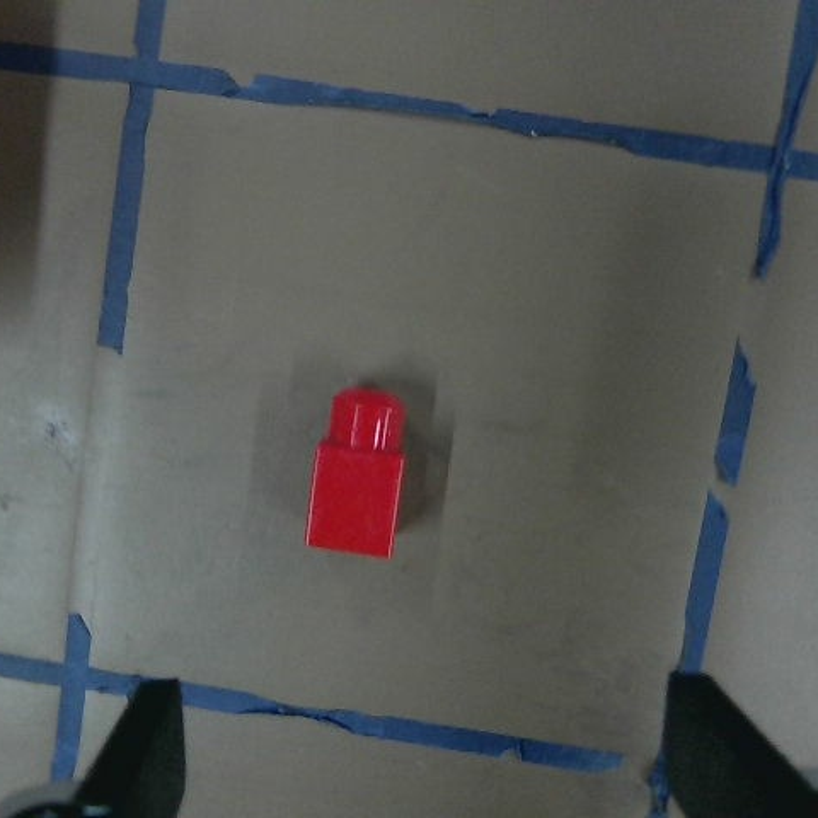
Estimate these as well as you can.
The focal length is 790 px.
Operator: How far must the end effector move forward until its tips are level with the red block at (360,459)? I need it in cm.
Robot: 11.5 centimeters.
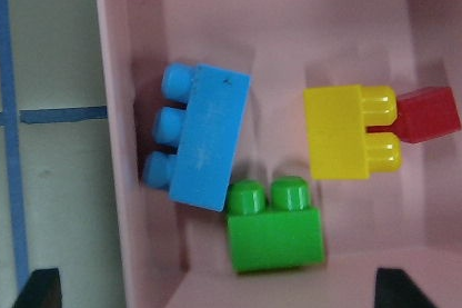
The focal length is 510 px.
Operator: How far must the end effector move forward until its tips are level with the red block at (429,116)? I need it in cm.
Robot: 19.3 centimeters.
